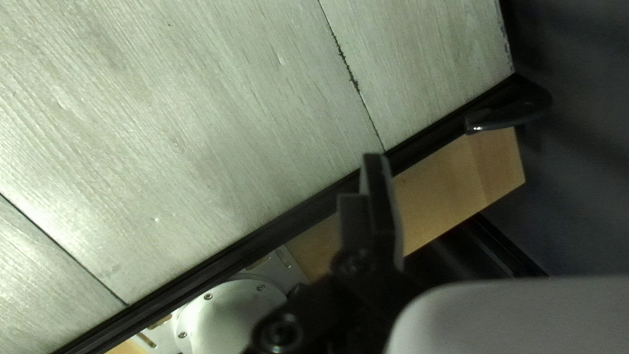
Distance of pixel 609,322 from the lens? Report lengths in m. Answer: 0.075 m
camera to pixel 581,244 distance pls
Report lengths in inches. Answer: 24.9 in
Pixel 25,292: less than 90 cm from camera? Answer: yes
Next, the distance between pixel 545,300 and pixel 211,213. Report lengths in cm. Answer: 42.4 cm
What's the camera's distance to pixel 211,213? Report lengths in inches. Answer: 18.9 in
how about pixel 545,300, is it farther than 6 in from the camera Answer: no
